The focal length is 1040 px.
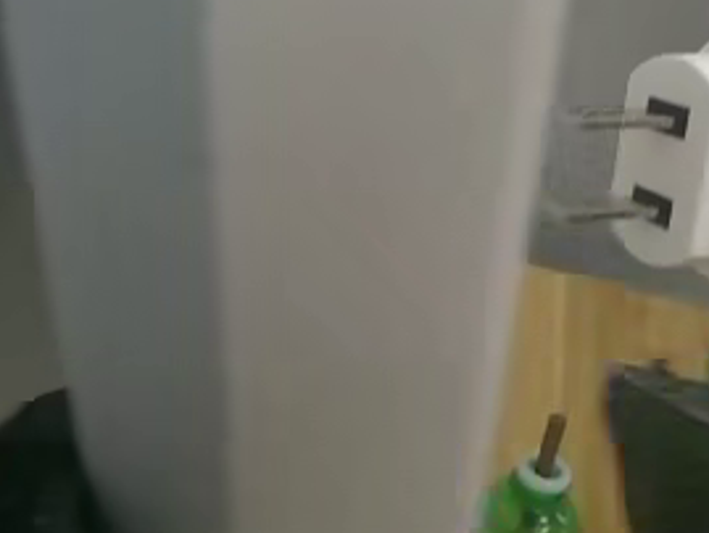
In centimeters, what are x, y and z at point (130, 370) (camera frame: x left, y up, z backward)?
(1.4, -0.7, -6.4)

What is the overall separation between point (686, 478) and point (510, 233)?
0.032 meters

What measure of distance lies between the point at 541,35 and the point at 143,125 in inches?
0.86

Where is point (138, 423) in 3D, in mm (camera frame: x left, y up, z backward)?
(14, -10, -66)

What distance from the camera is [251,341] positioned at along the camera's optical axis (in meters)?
0.060

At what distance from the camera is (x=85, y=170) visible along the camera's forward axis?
0.190ft

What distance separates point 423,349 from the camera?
0.207 feet

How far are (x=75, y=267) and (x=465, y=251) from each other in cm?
2.3

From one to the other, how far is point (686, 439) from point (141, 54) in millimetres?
53

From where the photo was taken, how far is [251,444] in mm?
63

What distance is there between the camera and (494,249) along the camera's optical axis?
0.201 feet

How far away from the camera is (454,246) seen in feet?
0.198

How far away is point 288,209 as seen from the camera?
5.6cm

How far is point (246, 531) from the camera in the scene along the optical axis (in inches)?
2.65

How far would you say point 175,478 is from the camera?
67 millimetres

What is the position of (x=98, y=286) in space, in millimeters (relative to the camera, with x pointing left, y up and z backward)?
(16, -1, -62)

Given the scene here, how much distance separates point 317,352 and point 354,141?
0.013 m
